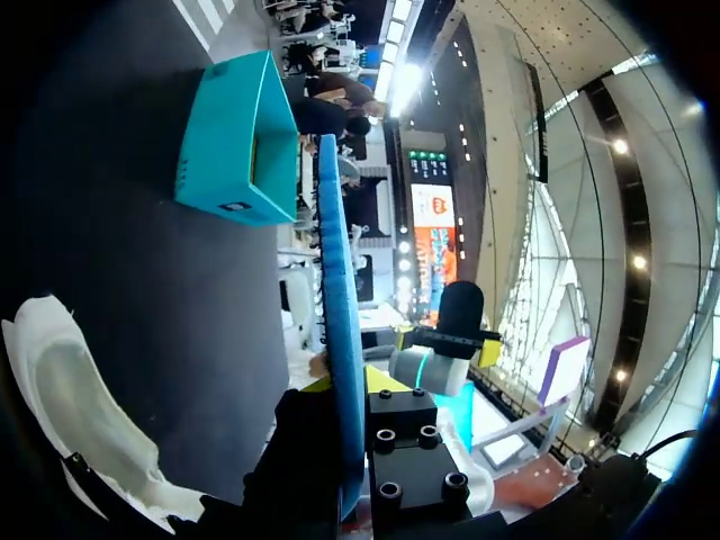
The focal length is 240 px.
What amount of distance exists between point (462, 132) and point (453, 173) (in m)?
1.306

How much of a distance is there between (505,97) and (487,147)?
151.7 cm

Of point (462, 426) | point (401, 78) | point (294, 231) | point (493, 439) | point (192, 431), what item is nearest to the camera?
point (192, 431)

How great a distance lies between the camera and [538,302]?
4.096 metres

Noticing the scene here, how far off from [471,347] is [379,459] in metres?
0.284

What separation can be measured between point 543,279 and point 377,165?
17.343 ft

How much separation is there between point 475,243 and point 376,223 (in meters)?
2.793

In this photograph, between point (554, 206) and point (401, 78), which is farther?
point (401, 78)

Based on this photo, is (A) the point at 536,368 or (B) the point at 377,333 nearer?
(A) the point at 536,368

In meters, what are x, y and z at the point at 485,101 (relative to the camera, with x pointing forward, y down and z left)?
(4.201, -4.435, -3.250)

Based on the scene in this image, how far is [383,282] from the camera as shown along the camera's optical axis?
6.833m

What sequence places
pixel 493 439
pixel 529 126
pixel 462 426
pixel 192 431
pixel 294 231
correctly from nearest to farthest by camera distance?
pixel 192 431 → pixel 462 426 → pixel 493 439 → pixel 294 231 → pixel 529 126

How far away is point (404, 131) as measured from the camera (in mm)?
6026

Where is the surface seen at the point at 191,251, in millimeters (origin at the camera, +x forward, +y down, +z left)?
(343, -43, 291)

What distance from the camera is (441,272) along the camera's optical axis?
6468mm

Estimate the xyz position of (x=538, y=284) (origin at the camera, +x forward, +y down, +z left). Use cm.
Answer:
(412.7, 18.3, -395.2)

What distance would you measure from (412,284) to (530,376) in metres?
4.072

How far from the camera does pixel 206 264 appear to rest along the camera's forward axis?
0.395m

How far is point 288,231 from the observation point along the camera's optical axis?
7.957ft

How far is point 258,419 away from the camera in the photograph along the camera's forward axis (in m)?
0.550

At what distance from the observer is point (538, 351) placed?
391.6 cm

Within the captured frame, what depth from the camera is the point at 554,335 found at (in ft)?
11.670

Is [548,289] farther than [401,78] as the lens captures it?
No
